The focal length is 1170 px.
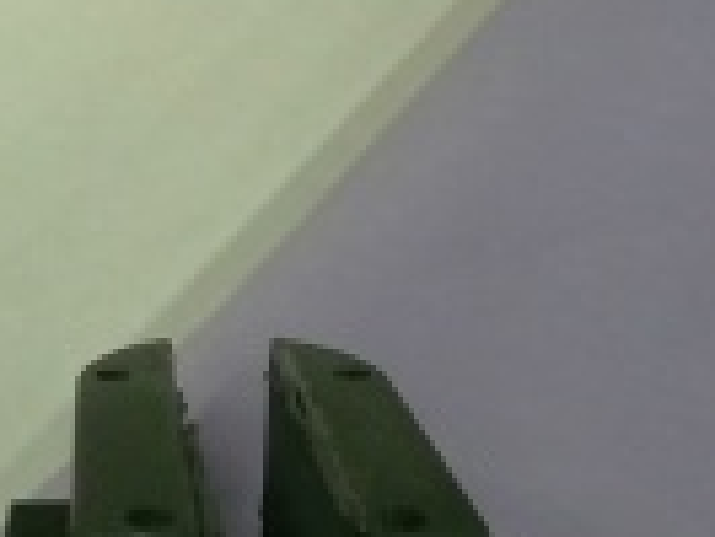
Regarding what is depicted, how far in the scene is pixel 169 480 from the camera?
3.25 inches

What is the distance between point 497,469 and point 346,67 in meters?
0.078

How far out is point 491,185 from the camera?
0.542 feet

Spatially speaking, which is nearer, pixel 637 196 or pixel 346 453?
pixel 346 453

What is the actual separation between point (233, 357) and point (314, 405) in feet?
0.181

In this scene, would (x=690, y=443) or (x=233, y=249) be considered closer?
(x=690, y=443)

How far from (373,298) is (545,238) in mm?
24

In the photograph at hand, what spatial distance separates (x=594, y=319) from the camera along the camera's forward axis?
149mm

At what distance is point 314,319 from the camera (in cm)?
14.9

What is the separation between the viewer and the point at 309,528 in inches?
3.49

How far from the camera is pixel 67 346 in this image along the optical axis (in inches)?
6.00

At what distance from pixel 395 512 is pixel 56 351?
0.084m

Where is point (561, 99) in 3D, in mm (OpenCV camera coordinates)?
(28, -23, 176)

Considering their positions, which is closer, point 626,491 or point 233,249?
point 626,491

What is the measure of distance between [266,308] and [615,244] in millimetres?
45

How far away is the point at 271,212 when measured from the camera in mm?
170

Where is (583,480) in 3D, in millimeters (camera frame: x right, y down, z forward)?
(24, 23, 133)

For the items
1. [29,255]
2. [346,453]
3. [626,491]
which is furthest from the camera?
[29,255]

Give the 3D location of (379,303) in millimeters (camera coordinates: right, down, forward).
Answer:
(2, 5, 150)

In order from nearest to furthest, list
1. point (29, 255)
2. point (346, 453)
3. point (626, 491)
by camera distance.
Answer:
point (346, 453), point (626, 491), point (29, 255)

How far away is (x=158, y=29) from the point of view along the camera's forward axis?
0.187 metres

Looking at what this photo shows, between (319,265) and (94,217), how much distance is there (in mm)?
34

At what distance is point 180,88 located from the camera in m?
0.180
